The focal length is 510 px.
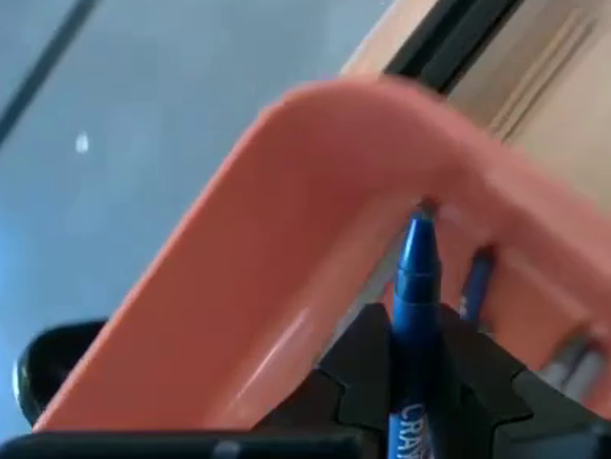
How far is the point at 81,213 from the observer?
1498 millimetres

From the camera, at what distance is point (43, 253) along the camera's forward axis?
1.545 meters

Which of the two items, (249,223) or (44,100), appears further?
(44,100)

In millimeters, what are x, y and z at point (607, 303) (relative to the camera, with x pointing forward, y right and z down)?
(159, 100, 25)

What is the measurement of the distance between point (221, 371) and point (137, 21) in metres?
1.480

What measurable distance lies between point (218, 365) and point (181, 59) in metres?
1.329

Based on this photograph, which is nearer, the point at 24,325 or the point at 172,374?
the point at 172,374

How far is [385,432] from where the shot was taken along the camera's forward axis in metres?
0.060

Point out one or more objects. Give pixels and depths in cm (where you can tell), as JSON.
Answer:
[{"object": "blue crayon", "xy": [413, 278]}, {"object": "orange bin", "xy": [328, 223], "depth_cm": 20.1}]

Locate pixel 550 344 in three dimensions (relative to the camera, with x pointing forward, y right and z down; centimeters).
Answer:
(17.2, 8.7, 4.1)

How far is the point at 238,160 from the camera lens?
0.538 ft

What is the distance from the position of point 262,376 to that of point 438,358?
14.5 centimetres

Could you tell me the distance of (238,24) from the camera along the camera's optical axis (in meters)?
1.337

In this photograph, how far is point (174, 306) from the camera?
18.1 centimetres

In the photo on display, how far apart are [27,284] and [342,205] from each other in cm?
159.8

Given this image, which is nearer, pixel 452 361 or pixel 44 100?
pixel 452 361

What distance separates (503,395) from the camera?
0.208 ft

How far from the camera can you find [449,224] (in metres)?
0.190
